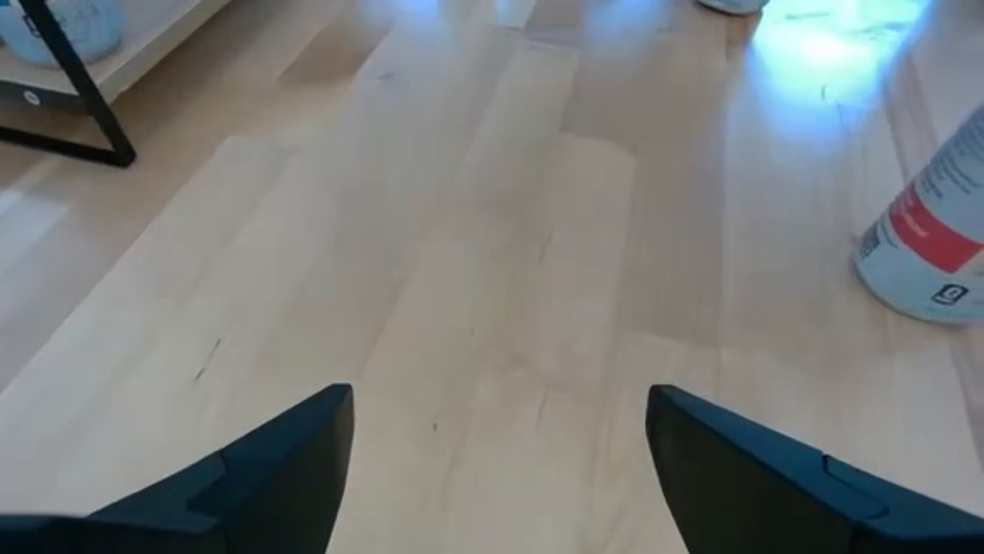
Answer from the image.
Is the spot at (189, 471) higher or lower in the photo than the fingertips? Lower
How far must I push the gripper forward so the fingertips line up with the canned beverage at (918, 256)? 12.0 cm
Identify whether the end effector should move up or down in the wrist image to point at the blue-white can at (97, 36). Up
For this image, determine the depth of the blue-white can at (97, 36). 28.0 cm
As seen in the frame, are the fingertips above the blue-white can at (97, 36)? No
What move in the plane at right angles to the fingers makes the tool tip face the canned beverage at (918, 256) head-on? Right by 18.3 cm, up by 0.0 cm
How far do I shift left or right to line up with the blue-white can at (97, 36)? Left by 19.2 cm
